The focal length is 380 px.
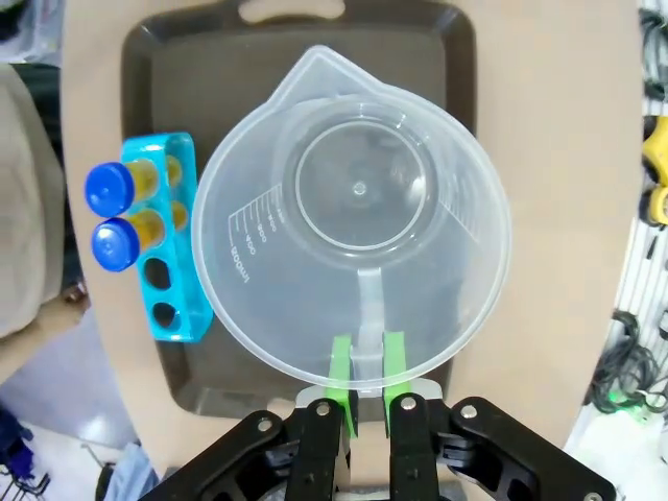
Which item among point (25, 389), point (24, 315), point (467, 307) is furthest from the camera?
point (25, 389)

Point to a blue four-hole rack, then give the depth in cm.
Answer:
[166,304], 29.2 cm

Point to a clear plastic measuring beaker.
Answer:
[355, 209]

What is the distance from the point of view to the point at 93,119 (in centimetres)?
29.3

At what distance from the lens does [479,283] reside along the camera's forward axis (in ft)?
0.381

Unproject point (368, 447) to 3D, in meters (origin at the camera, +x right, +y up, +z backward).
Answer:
(0.039, -0.233, -0.423)

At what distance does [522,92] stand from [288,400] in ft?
1.264

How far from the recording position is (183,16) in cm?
24.6

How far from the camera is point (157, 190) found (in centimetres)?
25.5

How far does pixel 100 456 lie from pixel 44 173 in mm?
2266

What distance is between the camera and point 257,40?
0.271 metres

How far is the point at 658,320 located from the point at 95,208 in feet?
2.747

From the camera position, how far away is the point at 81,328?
1455mm

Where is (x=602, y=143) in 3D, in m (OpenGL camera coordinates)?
(0.262, 0.111, -0.297)

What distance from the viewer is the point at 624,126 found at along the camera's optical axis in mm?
290

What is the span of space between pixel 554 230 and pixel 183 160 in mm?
343

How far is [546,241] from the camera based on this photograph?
332mm

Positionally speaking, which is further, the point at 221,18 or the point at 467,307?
the point at 221,18

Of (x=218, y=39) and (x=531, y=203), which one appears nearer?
(x=218, y=39)
